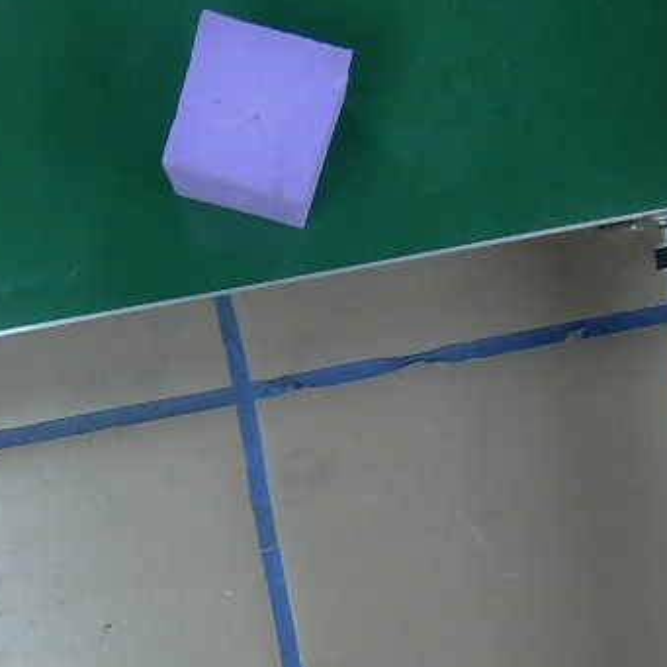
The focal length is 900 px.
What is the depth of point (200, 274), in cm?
39.3
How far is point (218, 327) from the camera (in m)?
0.477
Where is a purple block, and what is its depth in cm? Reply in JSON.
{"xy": [263, 88], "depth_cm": 35.1}
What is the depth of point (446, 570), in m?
0.490
